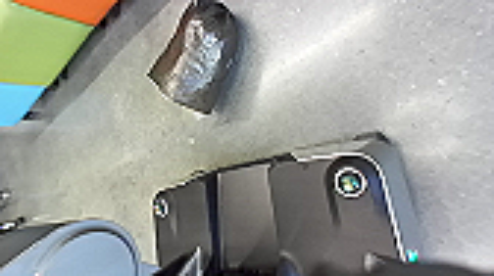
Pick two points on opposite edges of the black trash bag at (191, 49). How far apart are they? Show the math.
Physical size ≈ 19.1 cm
Opposite edges: (172, 40), (227, 68)
Apparent size = sqrt((227 - 172)^2 + (68 - 40)^2) = 62 px
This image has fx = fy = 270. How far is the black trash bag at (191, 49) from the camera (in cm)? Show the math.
Distance from the camera = focal length * physical size / apparent size = 270 * 19.1 / 62 = 83.2 cm
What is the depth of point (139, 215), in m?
1.312
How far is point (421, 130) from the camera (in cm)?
66.5
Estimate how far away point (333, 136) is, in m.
0.782
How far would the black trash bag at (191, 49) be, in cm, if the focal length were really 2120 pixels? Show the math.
Distance from the camera = focal length * physical size / apparent size = 2120 * 19.1 / 62 = 653.1 cm
